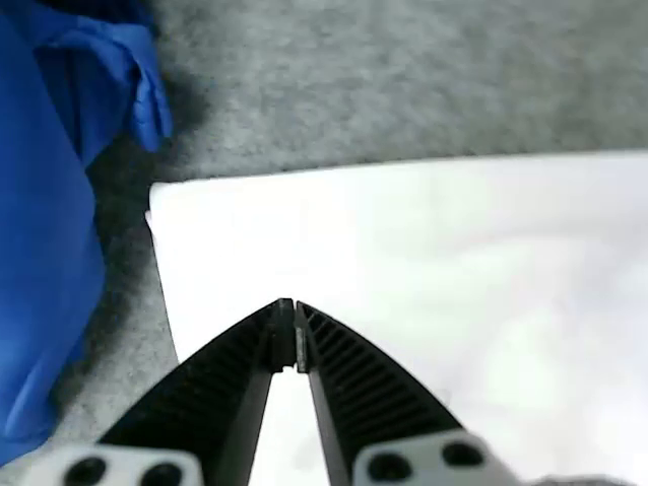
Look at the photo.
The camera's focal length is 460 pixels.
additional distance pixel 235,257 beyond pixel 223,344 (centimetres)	6.0
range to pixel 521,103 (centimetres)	15.3
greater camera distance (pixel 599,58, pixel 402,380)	pixel 599,58
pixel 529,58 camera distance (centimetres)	14.8
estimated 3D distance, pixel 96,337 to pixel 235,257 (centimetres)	6.4
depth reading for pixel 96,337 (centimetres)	17.7
